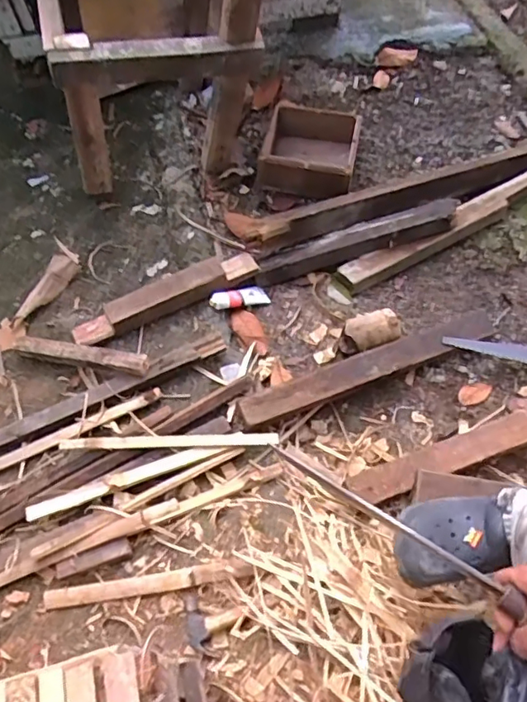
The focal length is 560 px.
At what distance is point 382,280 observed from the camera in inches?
49.23

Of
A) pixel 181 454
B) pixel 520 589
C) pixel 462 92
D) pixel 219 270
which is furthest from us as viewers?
pixel 462 92

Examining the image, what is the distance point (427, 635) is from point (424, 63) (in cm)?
150.2

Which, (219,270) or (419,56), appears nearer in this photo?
(219,270)

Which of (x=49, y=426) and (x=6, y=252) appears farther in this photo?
(x=6, y=252)

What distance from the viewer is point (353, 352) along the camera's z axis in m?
1.129

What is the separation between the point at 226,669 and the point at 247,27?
1106mm

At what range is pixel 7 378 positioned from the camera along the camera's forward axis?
1.093 metres

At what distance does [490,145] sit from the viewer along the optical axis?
1.467m

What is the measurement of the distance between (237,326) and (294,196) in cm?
41.9

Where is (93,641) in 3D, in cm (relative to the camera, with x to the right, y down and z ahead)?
(-26.8, 45.8, 88.2)

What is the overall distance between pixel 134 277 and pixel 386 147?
74.8 centimetres

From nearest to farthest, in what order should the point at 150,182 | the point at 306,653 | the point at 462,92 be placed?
the point at 306,653, the point at 150,182, the point at 462,92

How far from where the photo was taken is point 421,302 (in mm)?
1229

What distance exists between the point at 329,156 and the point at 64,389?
2.853 feet

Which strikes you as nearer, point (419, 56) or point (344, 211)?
point (344, 211)

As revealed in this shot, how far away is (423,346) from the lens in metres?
1.126

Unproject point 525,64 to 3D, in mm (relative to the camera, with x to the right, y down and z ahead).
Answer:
(770, -842, 1643)

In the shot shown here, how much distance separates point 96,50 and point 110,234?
400mm

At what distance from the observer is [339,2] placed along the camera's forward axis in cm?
156.2

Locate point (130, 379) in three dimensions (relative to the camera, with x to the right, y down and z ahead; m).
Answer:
(-0.254, 0.054, 1.065)

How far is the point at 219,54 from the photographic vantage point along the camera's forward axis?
1062mm

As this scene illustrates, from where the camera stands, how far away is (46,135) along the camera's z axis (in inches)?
55.29
